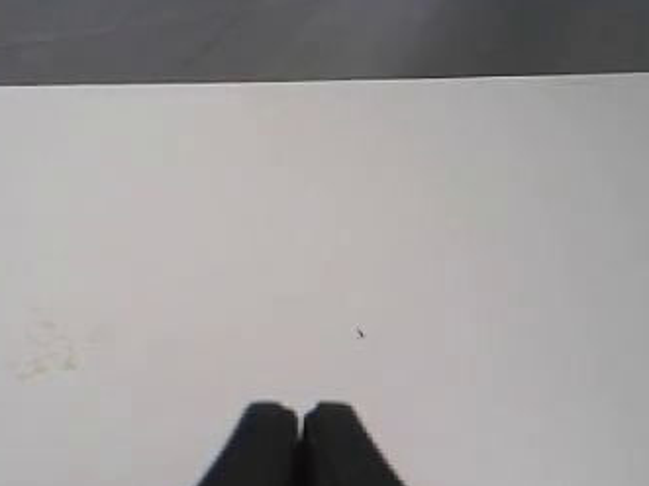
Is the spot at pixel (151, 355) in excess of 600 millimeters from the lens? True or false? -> False
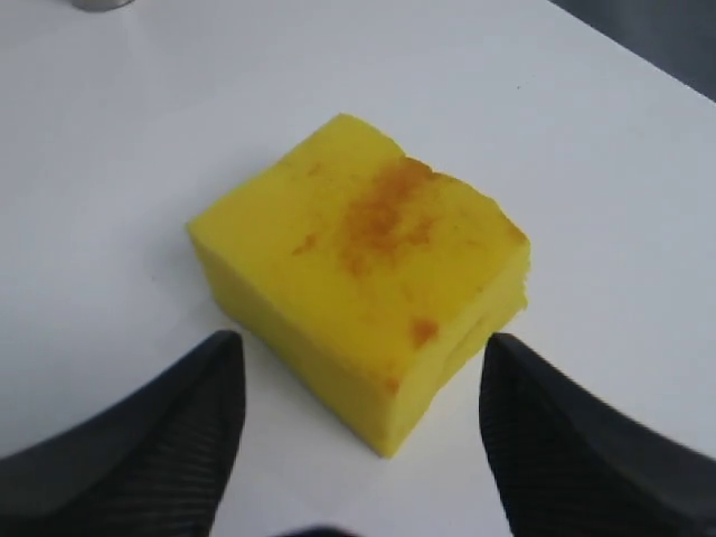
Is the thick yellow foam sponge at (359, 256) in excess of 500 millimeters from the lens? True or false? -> False
